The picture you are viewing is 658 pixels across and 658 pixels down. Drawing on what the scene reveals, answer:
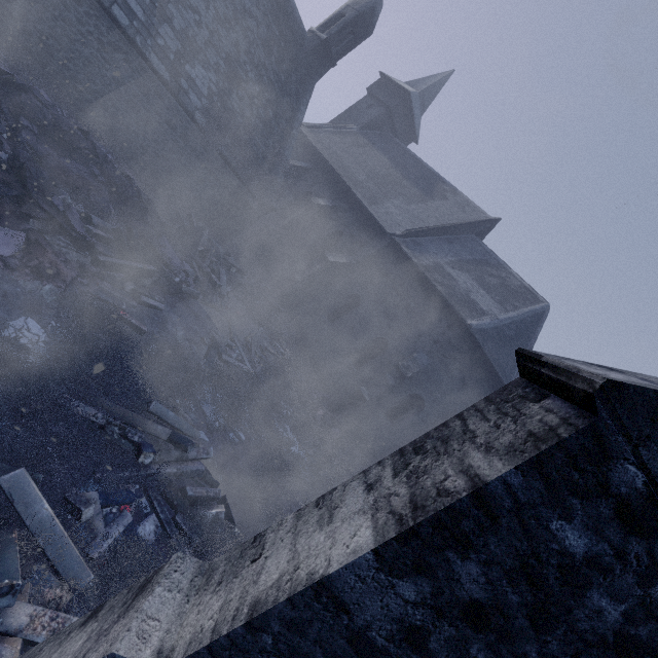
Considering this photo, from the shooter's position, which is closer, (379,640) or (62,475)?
(379,640)

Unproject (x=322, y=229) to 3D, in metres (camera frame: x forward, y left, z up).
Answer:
(18.97, 0.39, 5.72)

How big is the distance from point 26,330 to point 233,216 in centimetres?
1114

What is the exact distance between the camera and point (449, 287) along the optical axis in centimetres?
1521

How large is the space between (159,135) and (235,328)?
23.8ft

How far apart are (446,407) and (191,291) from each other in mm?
11482

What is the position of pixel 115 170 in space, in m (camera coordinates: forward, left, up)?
(8.52, 5.53, 4.12)

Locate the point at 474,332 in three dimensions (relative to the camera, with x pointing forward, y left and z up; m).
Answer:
(13.42, -5.93, -0.15)

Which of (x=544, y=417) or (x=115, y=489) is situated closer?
(x=544, y=417)

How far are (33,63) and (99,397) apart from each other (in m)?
10.5

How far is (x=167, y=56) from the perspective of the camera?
10.2 m

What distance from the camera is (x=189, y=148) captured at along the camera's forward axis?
1212 centimetres

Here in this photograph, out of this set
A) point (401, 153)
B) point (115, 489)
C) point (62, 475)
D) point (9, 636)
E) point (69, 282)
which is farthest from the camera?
point (401, 153)

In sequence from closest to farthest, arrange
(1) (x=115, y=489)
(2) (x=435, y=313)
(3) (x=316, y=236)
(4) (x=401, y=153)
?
(1) (x=115, y=489), (2) (x=435, y=313), (3) (x=316, y=236), (4) (x=401, y=153)

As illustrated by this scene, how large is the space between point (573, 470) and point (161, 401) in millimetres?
6076

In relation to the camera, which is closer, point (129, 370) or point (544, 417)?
point (544, 417)

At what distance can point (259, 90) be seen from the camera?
546 inches

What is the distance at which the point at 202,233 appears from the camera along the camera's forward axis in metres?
12.0

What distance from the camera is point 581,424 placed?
134cm

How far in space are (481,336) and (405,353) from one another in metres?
3.21

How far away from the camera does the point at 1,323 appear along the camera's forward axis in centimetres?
436

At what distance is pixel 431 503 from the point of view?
146cm

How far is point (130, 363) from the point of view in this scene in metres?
5.61
